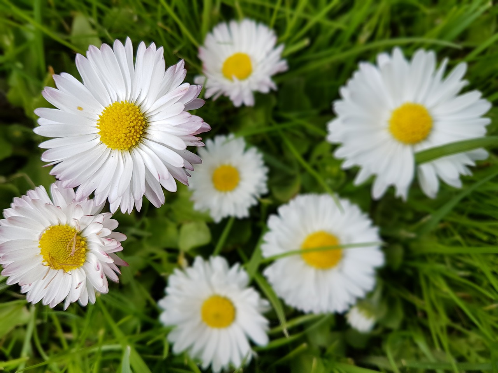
Query: Does the gap between the lens and the large white daisy in focus at <122, 126> exceed 160 mm? True or false?
Result: False
Query: Does the gap between the lens and the green leaf at <273, 301> exceed 200 mm? True or false?
Result: False
Query: Does the gap between the lens and the yellow disc floret at <121, 125> exceed 120 mm? True or false?
Result: False
